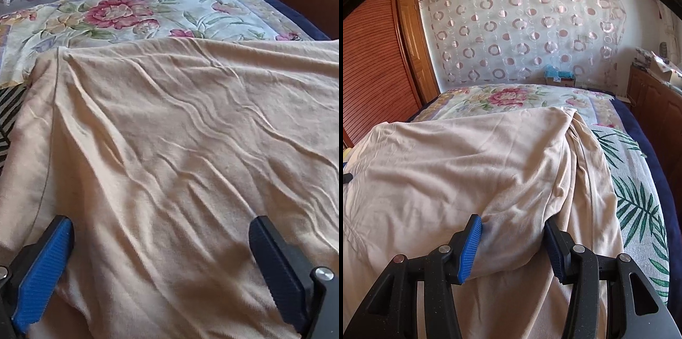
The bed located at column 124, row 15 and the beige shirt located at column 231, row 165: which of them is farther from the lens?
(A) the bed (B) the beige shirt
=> (A)
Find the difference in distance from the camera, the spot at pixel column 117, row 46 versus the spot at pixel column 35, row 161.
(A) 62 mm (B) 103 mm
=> (A)
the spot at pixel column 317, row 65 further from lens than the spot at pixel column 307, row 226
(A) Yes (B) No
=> (A)
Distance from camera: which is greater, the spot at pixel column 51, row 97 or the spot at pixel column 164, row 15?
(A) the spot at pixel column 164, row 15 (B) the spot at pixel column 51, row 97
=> (A)
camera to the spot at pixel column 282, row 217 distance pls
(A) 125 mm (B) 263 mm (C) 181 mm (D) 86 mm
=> (A)
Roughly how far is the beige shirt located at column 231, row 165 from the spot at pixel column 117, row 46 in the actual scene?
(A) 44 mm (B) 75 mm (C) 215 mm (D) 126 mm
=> (D)
